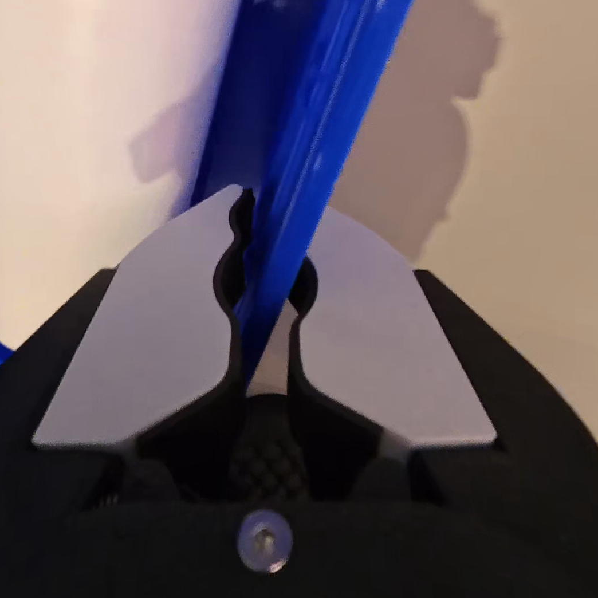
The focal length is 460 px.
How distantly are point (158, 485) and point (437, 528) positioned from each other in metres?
0.033

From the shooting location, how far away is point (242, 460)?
287mm

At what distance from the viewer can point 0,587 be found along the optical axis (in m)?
0.051

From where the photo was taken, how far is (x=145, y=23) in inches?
3.56

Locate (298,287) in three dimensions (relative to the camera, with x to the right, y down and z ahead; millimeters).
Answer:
(0, -4, 108)

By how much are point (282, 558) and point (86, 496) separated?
1.01 inches

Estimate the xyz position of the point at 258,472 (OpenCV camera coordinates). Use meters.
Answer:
(-0.025, 0.096, 0.292)

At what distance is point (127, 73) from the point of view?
0.318 ft

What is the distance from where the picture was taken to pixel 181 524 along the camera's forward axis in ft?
0.185

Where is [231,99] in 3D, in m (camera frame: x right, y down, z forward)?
(-0.024, -0.071, 0.151)

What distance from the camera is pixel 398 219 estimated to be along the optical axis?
0.617ft

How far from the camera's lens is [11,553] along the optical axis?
0.054m

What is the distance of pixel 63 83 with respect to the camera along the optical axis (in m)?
0.095

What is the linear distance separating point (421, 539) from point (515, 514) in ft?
0.048

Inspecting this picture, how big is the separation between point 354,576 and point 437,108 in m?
0.146

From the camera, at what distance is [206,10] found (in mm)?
97
